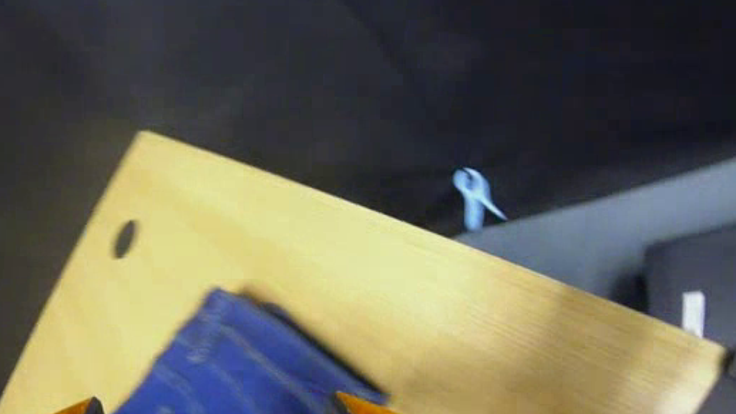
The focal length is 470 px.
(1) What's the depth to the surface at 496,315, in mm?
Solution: About 234 mm.
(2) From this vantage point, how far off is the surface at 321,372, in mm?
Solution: That's 270 mm.
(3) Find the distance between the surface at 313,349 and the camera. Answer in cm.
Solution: The surface at 313,349 sits about 28.1 cm away.
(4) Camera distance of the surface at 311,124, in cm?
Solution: Looks like 77.2 cm.
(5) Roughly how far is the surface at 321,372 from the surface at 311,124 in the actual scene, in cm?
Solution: Best guess: 57.8 cm.
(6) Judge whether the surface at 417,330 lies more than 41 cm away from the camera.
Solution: no
